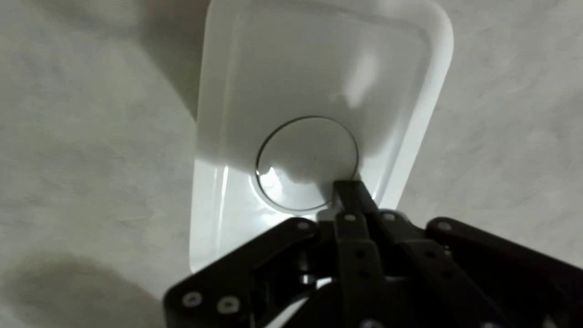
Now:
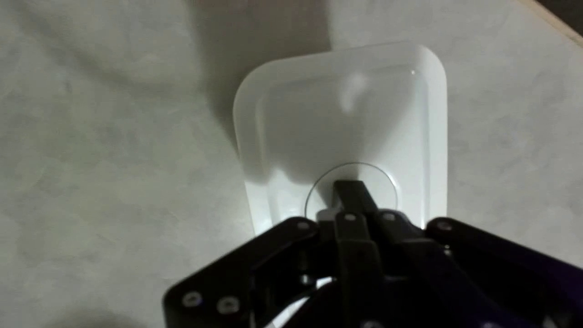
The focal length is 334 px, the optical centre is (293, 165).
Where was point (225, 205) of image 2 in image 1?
[175, 142]
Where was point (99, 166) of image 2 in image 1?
[24, 102]
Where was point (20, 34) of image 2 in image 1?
out of view
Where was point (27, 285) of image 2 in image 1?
out of view
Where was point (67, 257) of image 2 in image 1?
[12, 202]
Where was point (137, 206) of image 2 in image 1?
[77, 146]
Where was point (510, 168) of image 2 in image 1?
[491, 90]
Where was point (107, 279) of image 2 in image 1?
[60, 222]
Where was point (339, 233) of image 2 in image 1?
on the gripper
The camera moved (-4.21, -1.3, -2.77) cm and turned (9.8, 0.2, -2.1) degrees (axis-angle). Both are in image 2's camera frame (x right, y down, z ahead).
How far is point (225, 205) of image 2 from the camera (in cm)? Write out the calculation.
Same point in image 1: (175, 142)
Lens distortion: small
Without the rotation = (175, 142) rotated by (-9.8, -0.2, 2.1) degrees = (173, 195)
Shift in x = 173 - 225 = -52 px
Pixels from centre = 173 - 293 = -120 px
Depth = (focal length × move right - pixels from centre × move ahead) / shift = (334 × (-4.21) - (-120) × (-2.77)) / (-52) = (-1406.14 - 332.4) / (-52) = -1738.54 / (-52) = 33.4 cm
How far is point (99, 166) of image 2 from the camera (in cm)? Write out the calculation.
Same point in image 1: (24, 102)
Lens distortion: small
Without the rotation = (24, 102) rotated by (-9.8, -0.2, 2.1) degrees = (29, 150)
Shift in x = 29 - 99 = -70 px
Pixels from centre = 29 - 293 = -264 px
Depth = (focal length × move right - pixels from centre × move ahead) / shift = (334 × (-4.21) - (-264) × (-2.77)) / (-70) = (-1406.14 - 731.28) / (-70) = -2137.42 / (-70) = 30.5 cm
